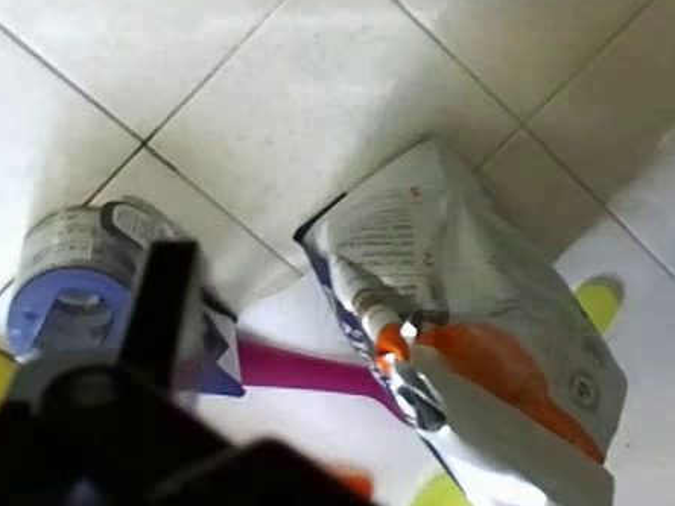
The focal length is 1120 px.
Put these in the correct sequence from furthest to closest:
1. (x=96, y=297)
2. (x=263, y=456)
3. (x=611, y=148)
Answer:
(x=611, y=148), (x=96, y=297), (x=263, y=456)

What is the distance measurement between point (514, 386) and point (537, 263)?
71mm

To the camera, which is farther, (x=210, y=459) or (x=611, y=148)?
(x=611, y=148)

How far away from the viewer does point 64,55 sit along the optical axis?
16.08 inches

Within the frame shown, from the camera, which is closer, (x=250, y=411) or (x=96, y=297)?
(x=96, y=297)

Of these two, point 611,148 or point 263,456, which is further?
point 611,148

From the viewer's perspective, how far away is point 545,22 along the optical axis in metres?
0.437

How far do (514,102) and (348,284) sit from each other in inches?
4.91

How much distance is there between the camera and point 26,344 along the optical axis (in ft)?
1.314

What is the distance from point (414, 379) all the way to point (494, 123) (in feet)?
0.550

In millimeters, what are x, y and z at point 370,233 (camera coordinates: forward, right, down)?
(391, 11, -7)

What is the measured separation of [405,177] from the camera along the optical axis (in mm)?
418

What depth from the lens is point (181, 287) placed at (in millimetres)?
141

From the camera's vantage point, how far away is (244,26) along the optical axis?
0.416 m

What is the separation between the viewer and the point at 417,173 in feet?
1.370

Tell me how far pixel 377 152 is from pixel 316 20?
0.061 m

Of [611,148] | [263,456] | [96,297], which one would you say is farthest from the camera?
[611,148]

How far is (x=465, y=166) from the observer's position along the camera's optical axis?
1.456ft

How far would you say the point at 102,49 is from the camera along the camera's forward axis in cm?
41.0

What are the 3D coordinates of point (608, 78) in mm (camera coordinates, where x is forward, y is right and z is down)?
(453, 109, -71)

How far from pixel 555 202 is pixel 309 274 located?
10.8 centimetres

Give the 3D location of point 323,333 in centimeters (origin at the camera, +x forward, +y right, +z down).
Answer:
(48.2, -0.7, 3.4)

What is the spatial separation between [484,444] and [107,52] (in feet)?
0.677
